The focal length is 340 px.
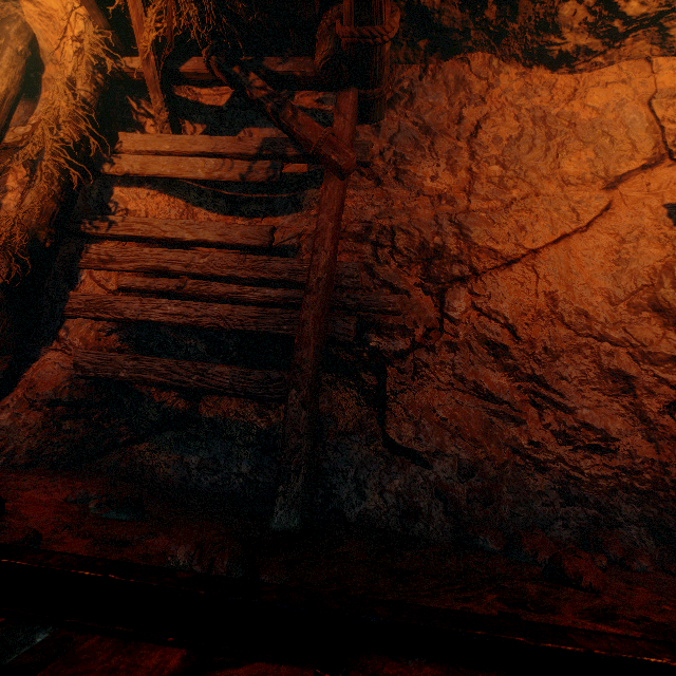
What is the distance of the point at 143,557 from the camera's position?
1.67 meters

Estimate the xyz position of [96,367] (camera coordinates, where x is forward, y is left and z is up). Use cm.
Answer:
(289, 207, -25)

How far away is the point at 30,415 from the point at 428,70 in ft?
16.5

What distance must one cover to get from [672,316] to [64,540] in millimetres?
4520

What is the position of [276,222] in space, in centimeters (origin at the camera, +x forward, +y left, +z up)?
(352, 64, 120)

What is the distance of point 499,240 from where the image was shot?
3.16 meters

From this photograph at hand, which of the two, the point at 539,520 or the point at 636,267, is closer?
the point at 539,520

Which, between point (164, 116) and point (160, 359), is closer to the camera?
point (160, 359)

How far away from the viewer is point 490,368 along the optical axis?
2.99 metres

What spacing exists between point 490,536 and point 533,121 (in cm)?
389

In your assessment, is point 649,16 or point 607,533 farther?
point 649,16

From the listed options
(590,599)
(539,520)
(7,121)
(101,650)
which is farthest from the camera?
(7,121)

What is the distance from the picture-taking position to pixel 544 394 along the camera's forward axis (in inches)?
117

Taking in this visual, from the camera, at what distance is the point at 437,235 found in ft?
10.8

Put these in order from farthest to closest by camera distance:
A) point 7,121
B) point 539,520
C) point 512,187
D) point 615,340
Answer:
1. point 7,121
2. point 512,187
3. point 615,340
4. point 539,520

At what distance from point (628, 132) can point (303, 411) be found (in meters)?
4.12

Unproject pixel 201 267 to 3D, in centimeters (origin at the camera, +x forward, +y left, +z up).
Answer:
(308, 124, 64)

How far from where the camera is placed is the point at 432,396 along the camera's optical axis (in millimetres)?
2898

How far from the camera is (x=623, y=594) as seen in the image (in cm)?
149

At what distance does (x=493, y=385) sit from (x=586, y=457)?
92 cm

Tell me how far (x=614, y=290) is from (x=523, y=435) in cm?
155

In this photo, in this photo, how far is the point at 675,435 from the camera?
8.85ft

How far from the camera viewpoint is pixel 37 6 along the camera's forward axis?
354 centimetres
